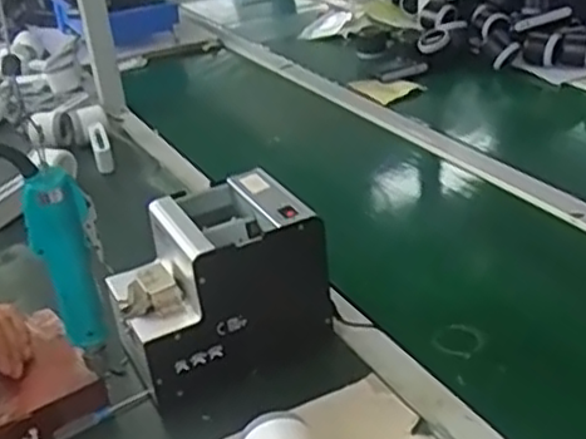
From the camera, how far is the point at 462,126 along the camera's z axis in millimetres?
1444

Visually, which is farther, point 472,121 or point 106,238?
point 472,121

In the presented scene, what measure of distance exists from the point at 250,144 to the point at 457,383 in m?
1.22

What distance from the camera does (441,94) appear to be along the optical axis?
1465mm

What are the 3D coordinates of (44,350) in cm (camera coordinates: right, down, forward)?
(-23.4, 12.4, 75.1)

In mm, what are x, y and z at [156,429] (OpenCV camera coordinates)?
(-126, 194, 735)

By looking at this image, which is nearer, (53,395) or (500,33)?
(53,395)

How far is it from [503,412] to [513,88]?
2.835ft

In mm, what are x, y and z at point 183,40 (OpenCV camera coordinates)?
(-243, -397, 1786)

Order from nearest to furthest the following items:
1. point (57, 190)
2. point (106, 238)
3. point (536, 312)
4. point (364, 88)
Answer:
point (57, 190), point (536, 312), point (106, 238), point (364, 88)

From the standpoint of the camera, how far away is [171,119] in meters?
1.79

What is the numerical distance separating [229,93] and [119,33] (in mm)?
310

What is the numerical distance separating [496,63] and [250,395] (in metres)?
0.91

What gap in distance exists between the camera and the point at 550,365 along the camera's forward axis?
741 mm

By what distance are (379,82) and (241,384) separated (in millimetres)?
825

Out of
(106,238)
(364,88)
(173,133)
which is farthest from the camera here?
(173,133)

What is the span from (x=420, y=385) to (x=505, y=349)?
99mm

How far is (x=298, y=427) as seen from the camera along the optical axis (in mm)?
615

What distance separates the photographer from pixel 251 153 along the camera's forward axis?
6.185ft

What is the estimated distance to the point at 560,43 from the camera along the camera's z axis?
1419 mm

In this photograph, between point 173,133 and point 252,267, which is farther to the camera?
point 173,133

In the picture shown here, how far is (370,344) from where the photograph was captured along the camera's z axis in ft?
2.52

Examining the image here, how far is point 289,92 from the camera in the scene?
5.959 ft
